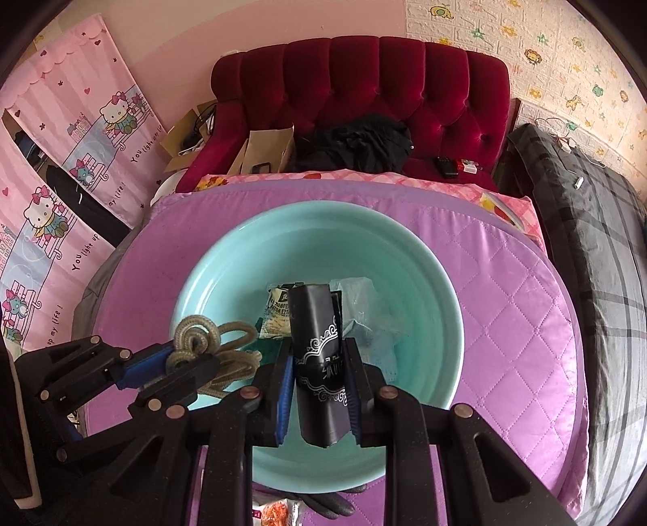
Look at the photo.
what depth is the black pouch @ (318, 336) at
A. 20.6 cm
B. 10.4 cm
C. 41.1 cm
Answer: B
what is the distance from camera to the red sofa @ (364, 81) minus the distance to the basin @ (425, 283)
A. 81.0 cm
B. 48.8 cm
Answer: B
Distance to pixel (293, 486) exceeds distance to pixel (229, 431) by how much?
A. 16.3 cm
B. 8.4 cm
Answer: B
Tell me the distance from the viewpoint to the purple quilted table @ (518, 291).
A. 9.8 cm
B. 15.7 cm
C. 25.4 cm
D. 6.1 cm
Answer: C
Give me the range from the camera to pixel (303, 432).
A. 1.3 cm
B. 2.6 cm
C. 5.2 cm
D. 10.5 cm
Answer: D
